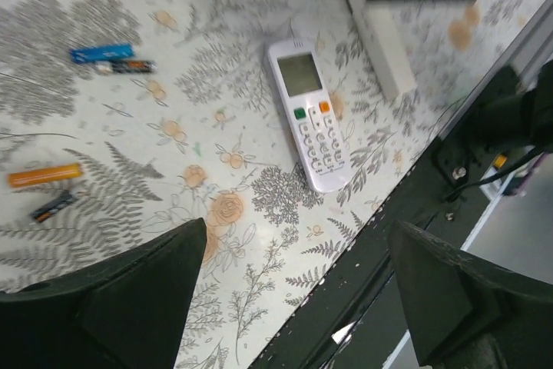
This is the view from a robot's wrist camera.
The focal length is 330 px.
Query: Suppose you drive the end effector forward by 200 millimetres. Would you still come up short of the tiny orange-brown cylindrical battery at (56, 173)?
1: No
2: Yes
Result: 1: No
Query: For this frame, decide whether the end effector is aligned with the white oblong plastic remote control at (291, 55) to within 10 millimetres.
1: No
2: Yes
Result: 1: No
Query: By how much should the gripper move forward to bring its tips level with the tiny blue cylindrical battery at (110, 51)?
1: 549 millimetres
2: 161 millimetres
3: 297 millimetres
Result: 2: 161 millimetres
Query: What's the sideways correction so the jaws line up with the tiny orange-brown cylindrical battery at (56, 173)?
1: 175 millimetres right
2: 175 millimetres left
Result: 2: 175 millimetres left
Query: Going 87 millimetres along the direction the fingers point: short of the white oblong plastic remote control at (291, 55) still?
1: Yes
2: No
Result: 1: Yes
